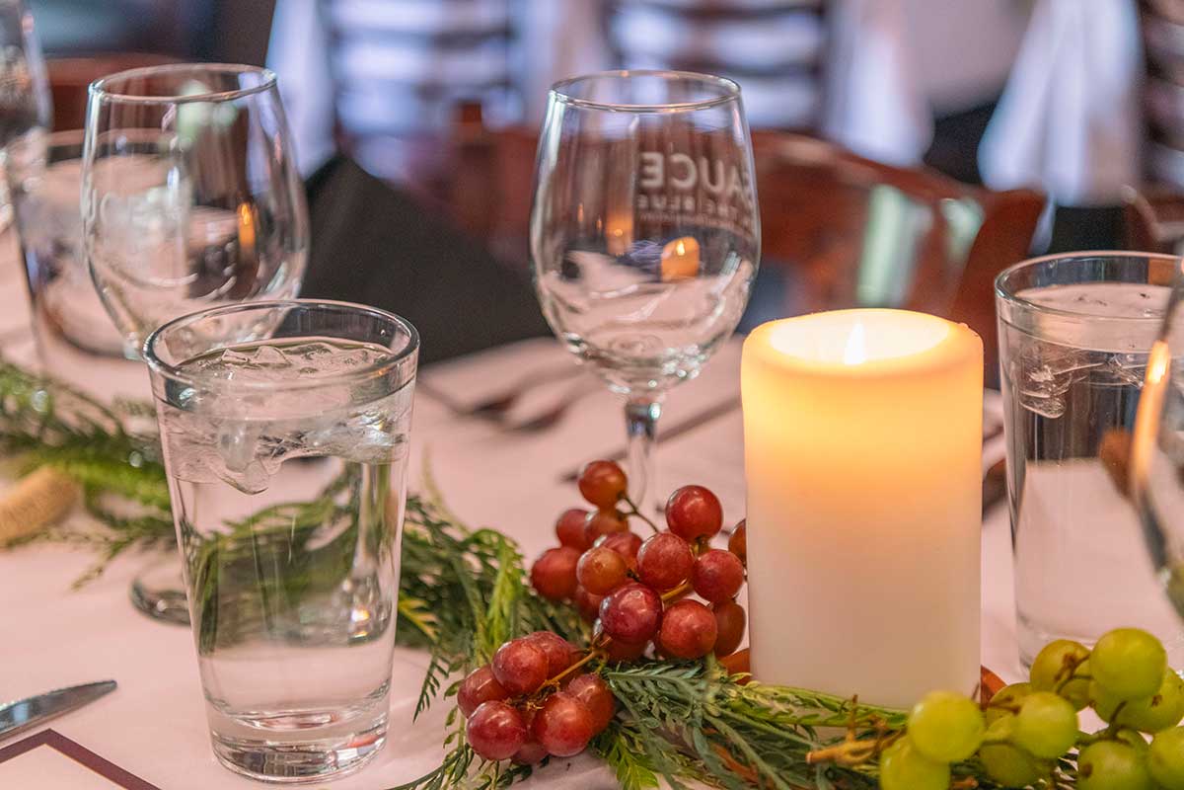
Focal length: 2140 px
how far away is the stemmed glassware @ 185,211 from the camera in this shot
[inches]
33.6in

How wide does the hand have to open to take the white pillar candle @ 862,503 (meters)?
0.070m

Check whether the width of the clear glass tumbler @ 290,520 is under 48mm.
no

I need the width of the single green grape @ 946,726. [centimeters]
2.0cm

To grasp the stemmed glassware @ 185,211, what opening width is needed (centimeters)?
8.8cm

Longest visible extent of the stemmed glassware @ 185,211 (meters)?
0.218m

